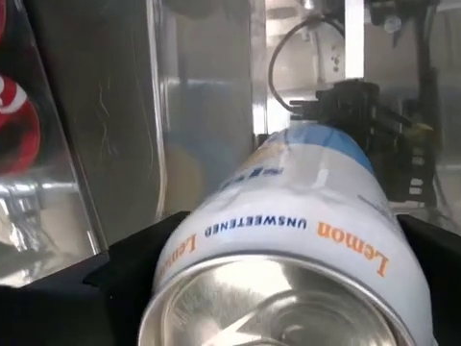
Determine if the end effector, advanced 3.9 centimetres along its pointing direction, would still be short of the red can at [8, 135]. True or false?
true
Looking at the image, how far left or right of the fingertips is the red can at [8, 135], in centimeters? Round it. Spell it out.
left: sixteen centimetres
